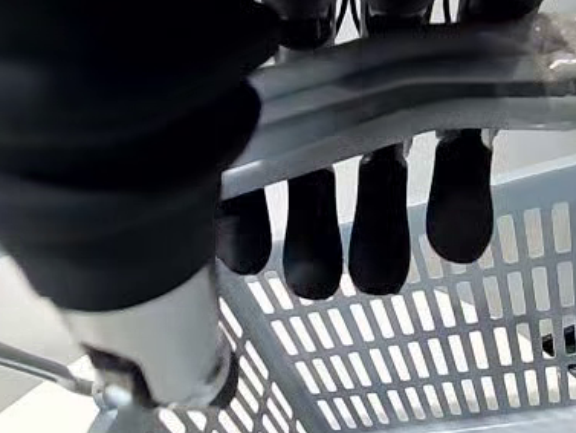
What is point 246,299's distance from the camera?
31.2 centimetres

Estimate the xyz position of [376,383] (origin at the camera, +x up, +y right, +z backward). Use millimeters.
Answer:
(-119, 64, -333)

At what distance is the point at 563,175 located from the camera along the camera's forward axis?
24.5cm

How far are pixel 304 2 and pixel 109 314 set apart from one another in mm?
59

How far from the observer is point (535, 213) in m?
0.26

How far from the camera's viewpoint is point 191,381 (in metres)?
0.09

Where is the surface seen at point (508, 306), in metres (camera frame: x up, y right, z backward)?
(-0.057, 0.140, -0.291)

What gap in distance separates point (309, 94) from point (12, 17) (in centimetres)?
4.4

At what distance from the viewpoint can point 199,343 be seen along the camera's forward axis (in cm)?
8.4

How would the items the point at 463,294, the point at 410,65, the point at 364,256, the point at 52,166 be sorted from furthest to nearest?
the point at 463,294, the point at 364,256, the point at 410,65, the point at 52,166

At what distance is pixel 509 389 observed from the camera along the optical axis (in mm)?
323

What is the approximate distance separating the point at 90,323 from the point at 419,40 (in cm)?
6.7

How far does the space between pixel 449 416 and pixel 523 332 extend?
3.23 inches

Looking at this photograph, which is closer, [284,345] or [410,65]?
[410,65]

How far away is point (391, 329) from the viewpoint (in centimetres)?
32.4

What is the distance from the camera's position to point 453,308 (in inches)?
11.79

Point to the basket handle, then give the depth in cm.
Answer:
(434, 75), 7.2 cm
